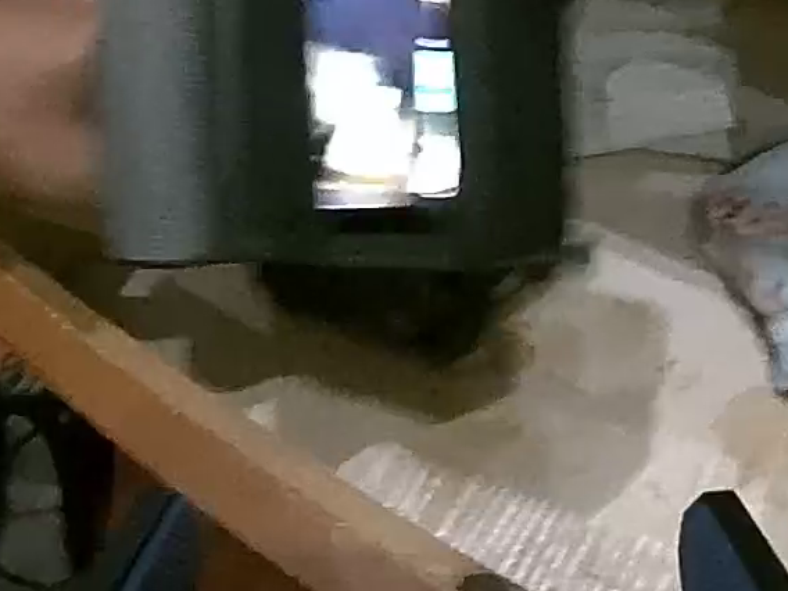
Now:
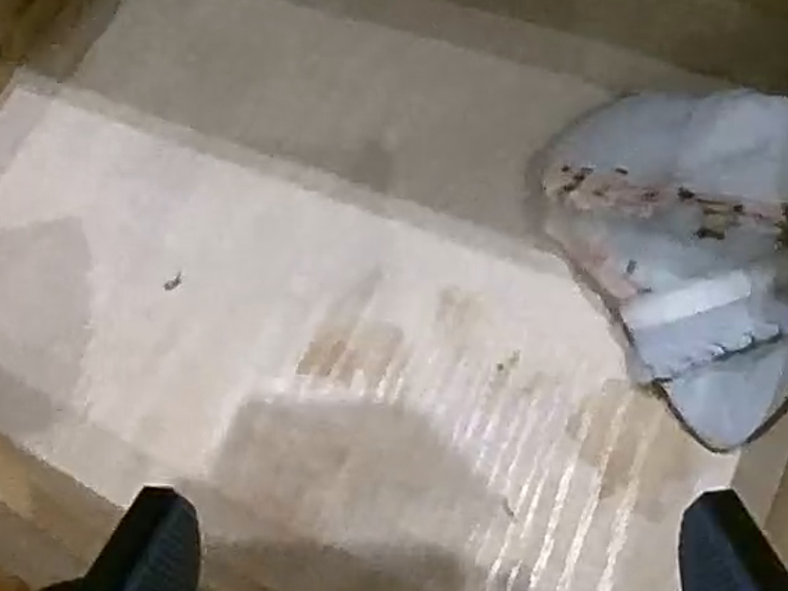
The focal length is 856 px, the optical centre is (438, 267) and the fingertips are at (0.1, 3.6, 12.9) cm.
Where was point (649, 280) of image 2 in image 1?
out of view
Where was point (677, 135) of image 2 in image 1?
out of view
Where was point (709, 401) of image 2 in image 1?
out of view
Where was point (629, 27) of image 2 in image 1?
[787, 80]
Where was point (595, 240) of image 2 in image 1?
[748, 263]
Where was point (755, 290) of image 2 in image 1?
out of view
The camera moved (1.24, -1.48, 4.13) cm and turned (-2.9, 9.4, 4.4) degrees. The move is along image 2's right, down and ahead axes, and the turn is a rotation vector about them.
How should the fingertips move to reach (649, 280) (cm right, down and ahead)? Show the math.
Match in image 1: out of view, so can't triangulate
Depth ≈ 24.4 cm
Right of the camera = (x − centre x) × depth ÷ focal length = (649 − 438) × 24.4 ÷ 856 = 6.0 cm
Down from the camera = (y − centre y) × depth ÷ focal length = (280 − 267) × 24.4 ÷ 856 = 0.4 cm
From the fingertips = (right, down, depth) − fingertips = (6.0, 0.4, 24.4) − (0.1, 3.6, 12.9) = (5.9, -3.2, 11.5) cm
Between the fingers? no
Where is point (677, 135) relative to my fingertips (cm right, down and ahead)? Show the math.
Match in image 1: out of view, so can't triangulate
Depth ≈ 25.0 cm
Right of the camera ≈ 7.2 cm
Down from the camera ≈ -4.0 cm
From the fingertips = (right, down, depth) − fingertips = (7.2, -4.0, 25.0) − (0.1, 3.6, 12.9) = (7.1, -7.6, 12.1) cm
Between the fingers? no
